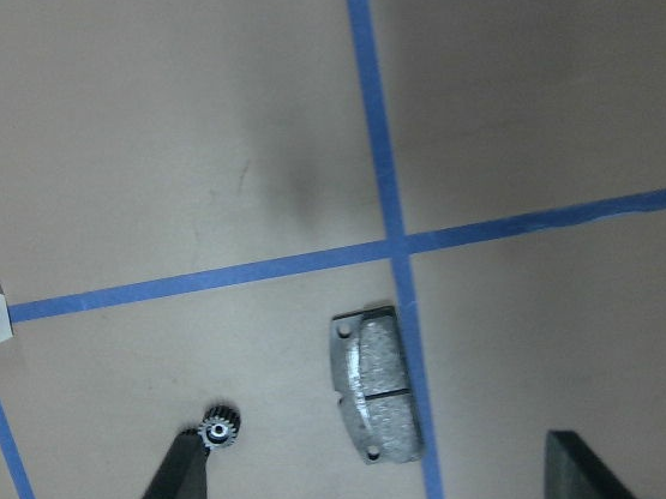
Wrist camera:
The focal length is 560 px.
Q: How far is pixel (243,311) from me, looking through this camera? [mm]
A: About 297 millimetres from the camera.
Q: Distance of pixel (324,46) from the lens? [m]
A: Looks like 0.26 metres.
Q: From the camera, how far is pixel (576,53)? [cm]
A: It's 26 centimetres away.
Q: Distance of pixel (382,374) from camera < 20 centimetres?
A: no
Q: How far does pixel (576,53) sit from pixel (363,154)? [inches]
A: That's roughly 4 inches.
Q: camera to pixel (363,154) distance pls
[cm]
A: It's about 27 centimetres away.
